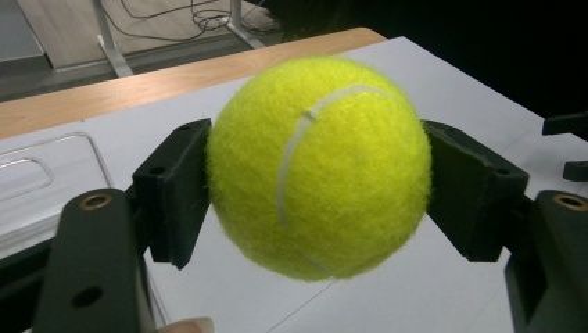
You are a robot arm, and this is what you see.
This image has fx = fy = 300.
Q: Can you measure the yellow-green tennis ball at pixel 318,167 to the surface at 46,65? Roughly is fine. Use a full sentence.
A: A string stretched from the yellow-green tennis ball at pixel 318,167 to the surface at 46,65 would measure 1903mm.
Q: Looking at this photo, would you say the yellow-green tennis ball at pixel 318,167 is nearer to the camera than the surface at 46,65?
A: Yes.
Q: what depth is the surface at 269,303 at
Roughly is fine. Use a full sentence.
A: The surface at 269,303 is at a depth of 234mm.
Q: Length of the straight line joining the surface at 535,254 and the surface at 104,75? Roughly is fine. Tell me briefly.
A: Straight-line distance, the surface at 535,254 to the surface at 104,75: 1846mm.
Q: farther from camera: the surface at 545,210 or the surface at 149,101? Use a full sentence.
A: Between the surface at 545,210 and the surface at 149,101, the object deeper in the scene is the surface at 149,101.
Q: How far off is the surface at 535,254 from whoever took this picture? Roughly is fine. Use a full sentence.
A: The depth of the surface at 535,254 is 69mm.
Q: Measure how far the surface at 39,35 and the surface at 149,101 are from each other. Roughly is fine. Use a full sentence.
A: The surface at 149,101 lies at a distance from the surface at 39,35 of about 1883mm.
